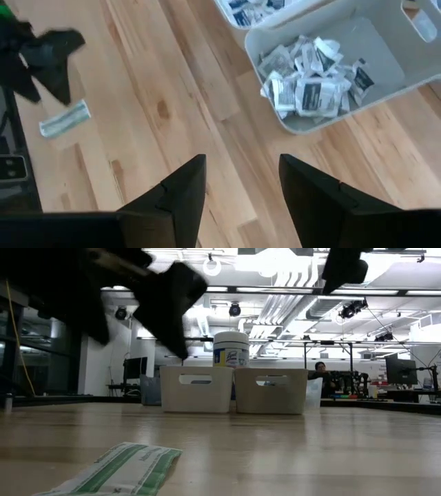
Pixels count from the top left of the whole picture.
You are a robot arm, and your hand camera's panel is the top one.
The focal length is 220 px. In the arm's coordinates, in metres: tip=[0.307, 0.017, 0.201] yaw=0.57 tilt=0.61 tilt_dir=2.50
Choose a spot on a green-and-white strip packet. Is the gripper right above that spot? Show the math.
Green-and-white strip packet: pixel (64, 119)
Going straight down, the gripper lands at: (268, 167)
Error right in the picture ≈ -0.338 m
Error up in the picture ≈ 0.079 m
Picture right, in the arm's axes = (cos(yaw), sin(yaw)) = (cos(0.57), sin(0.57)) = (0.842, 0.540)
Picture up, in the arm's axes = (-sin(yaw), cos(yaw)) = (-0.540, 0.842)
Move = error right * picture right + error up * picture up = -0.338 * (0.842, 0.540) + 0.079 * (-0.540, 0.842) = (-0.327, -0.116) m
Target = tip + move = (0.307, 0.017) + (-0.327, -0.116) = (-0.020, -0.099) m
Distance to move = sqrt((-0.327)^2 + (-0.116)^2) = 0.347 m
Lined up (within 0.02 m)? 0.347 >= 0.02, so no
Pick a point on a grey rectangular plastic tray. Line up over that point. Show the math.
Grey rectangular plastic tray: pixel (386, 79)
Going straight down, the gripper lands at: (268, 167)
Error right in the picture ≈ 0.161 m
Error up in the picture ≈ 0.116 m
Picture right, in the arm's axes = (cos(yaw), sin(yaw)) = (cos(0.57), sin(0.57)) = (0.842, 0.540)
Picture up, in the arm's axes = (-sin(yaw), cos(yaw)) = (-0.540, 0.842)
Move = error right * picture right + error up * picture up = 0.161 * (0.842, 0.540) + 0.116 * (-0.540, 0.842) = (0.073, 0.185) m
Target = tip + move = (0.307, 0.017) + (0.073, 0.185) = (0.380, 0.202) m
Distance to move = sqrt(0.073^2 + 0.185^2) = 0.199 m
Lined up to begin with (within 0.02 m)? 0.199 >= 0.02, so no
